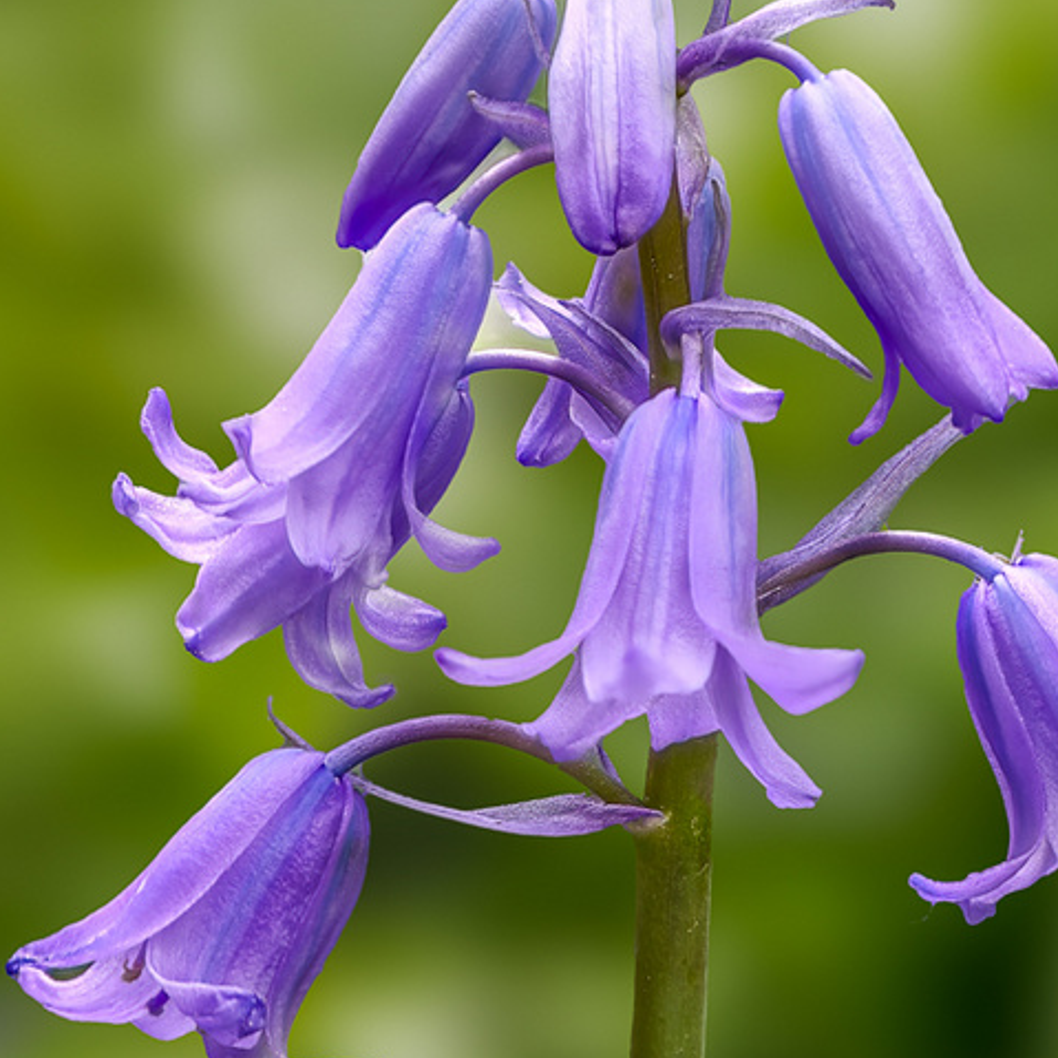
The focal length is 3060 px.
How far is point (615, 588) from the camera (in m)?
0.120
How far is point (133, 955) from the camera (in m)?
0.133
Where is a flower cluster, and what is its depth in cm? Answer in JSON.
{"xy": [597, 361], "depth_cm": 12.8}
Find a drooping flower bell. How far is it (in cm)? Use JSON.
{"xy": [336, 471], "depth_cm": 12.8}
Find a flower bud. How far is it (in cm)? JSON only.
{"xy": [615, 98], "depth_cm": 11.8}
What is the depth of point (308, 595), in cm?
13.1
